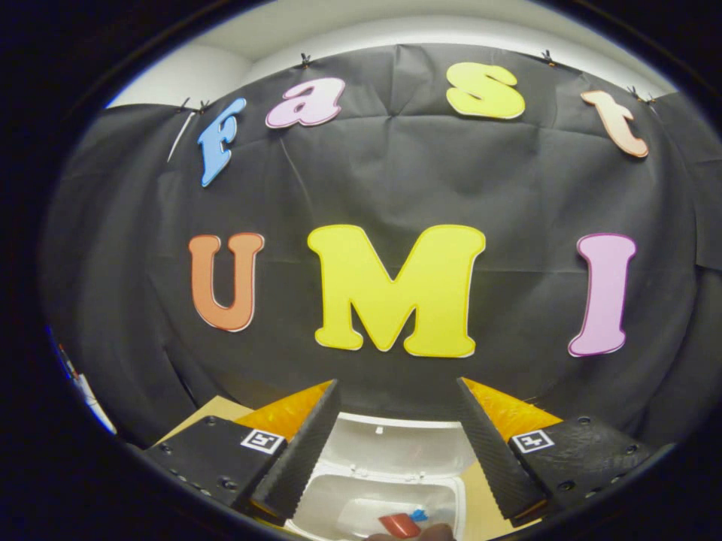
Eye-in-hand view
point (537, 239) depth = 0.358 m
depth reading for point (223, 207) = 0.559 m
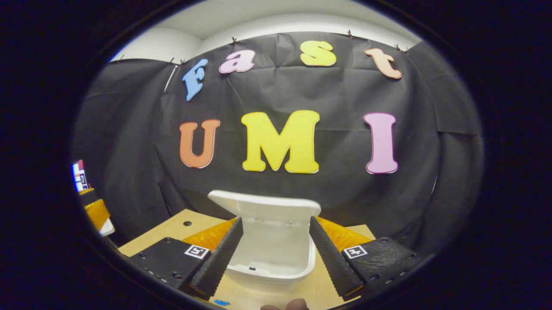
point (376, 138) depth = 0.455 m
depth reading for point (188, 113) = 0.653 m
